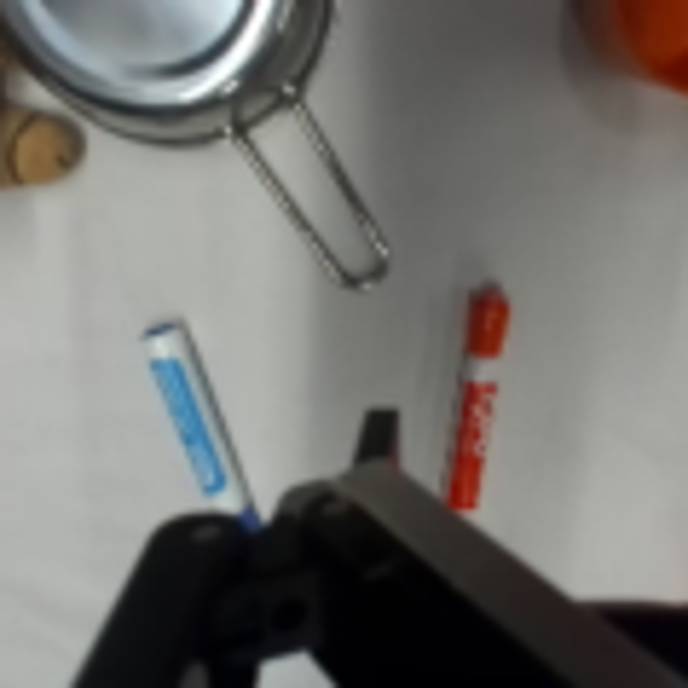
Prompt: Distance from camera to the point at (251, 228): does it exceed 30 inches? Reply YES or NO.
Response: NO

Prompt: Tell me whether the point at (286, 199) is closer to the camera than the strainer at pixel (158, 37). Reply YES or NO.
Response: NO

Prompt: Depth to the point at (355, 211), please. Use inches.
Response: 12.3 inches, roughly.

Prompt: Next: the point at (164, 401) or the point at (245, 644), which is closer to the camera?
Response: The point at (245, 644), by the look of it.

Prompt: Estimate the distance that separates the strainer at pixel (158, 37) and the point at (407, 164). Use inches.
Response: approx 4.4 inches

